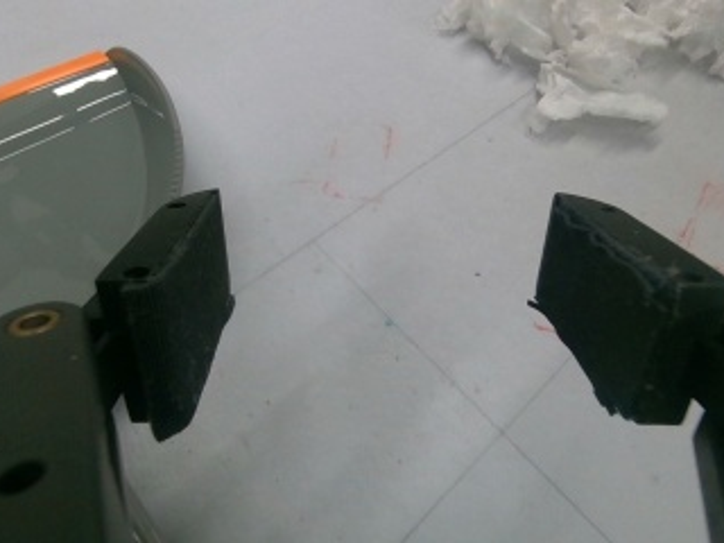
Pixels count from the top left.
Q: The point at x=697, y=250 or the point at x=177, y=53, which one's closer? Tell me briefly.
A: the point at x=697, y=250
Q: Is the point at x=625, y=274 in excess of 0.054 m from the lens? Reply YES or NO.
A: YES.
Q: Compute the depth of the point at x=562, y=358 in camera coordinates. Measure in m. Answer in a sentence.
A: I'd estimate 0.169 m.
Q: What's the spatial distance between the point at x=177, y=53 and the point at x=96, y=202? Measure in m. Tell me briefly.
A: Roughly 0.091 m.
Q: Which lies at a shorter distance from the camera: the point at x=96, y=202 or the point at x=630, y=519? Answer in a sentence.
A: The point at x=630, y=519 is the nearer one.
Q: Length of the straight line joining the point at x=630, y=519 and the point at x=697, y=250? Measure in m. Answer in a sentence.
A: That's roughly 0.111 m.
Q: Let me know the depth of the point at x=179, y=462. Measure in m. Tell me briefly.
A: Depth: 0.142 m.
